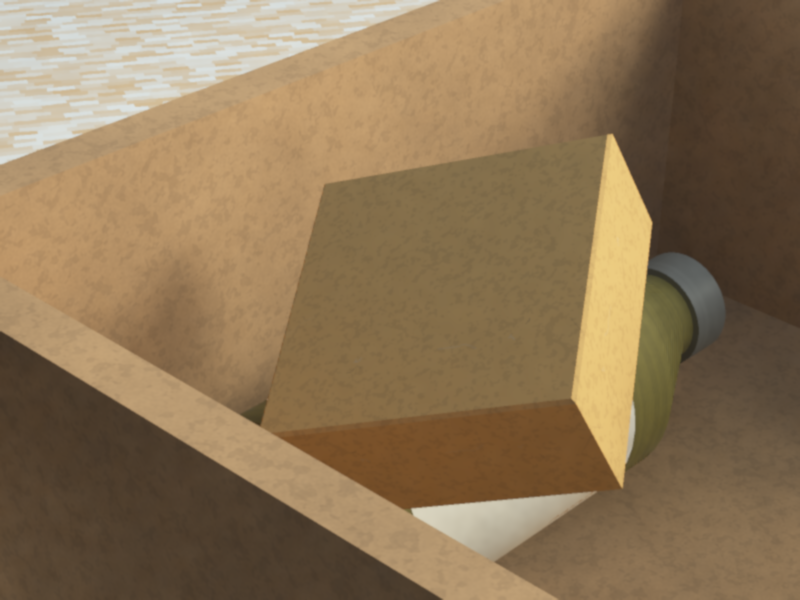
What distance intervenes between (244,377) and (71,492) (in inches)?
5.14

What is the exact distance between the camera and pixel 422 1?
251.3cm

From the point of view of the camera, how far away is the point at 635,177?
589 mm

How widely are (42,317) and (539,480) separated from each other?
4.15 inches

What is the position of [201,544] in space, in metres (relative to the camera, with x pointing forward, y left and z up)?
(0.328, 0.035, -0.043)

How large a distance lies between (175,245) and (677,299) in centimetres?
15.1

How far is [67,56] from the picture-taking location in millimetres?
2323

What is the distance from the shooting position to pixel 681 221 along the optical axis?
60.4cm

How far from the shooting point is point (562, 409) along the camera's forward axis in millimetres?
359

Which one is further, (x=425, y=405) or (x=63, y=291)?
(x=63, y=291)

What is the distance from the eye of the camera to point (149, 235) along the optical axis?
17.19 inches

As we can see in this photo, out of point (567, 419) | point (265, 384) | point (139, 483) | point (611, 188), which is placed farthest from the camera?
point (265, 384)

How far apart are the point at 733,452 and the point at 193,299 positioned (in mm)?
167

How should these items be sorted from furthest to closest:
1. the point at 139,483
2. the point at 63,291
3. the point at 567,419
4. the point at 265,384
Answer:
the point at 265,384 > the point at 63,291 > the point at 567,419 > the point at 139,483

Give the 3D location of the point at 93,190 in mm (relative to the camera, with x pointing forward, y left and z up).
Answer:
(418, 69, 25)

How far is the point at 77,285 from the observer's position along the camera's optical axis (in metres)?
0.425

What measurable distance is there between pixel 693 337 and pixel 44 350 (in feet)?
0.757

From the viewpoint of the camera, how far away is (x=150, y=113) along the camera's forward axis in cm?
43.7

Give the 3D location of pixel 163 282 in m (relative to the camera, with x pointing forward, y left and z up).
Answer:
(0.446, 0.057, 0.004)

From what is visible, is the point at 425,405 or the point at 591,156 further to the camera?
the point at 591,156

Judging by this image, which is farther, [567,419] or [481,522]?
[481,522]

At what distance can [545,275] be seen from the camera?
0.382m

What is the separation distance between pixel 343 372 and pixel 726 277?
0.244 metres
